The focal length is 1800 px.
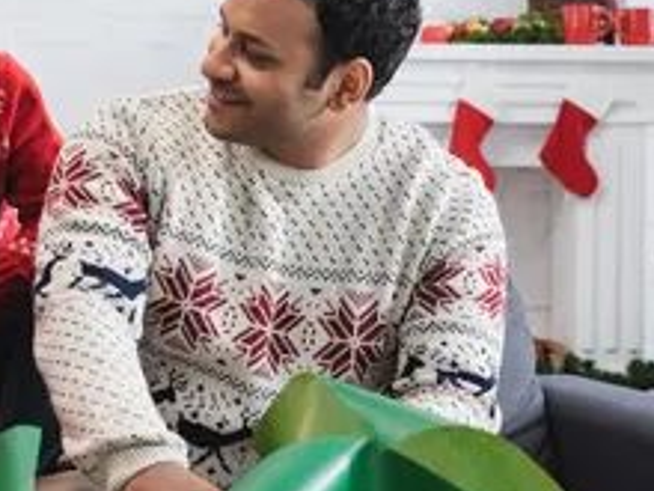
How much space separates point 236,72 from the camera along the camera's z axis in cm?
189

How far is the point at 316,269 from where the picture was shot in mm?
1937

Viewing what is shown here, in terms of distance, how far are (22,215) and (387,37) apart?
0.59 m

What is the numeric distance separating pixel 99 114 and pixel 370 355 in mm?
403

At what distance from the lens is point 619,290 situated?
4980 millimetres

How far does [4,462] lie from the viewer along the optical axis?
111cm

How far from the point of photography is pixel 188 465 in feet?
6.09

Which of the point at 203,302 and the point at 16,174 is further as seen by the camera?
the point at 16,174

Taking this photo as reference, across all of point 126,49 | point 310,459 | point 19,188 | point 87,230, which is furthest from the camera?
point 126,49

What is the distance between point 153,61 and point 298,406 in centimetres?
397

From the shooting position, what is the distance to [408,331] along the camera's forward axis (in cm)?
193

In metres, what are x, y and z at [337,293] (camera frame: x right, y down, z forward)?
(0.01, 0.05, 1.93)

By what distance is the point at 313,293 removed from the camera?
6.34 feet

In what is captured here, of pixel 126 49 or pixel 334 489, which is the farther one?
pixel 126 49

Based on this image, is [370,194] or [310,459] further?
[370,194]

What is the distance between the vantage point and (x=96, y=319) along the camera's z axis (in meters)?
1.82

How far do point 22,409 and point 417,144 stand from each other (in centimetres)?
57

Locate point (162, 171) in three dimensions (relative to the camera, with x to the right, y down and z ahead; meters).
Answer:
(-0.18, -0.08, 1.93)

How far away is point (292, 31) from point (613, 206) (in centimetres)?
314

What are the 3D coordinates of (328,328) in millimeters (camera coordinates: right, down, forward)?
(1, 89, 1933)

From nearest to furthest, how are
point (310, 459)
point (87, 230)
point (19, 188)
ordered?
1. point (310, 459)
2. point (87, 230)
3. point (19, 188)

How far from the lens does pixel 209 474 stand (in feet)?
6.37

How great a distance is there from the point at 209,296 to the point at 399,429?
836 mm
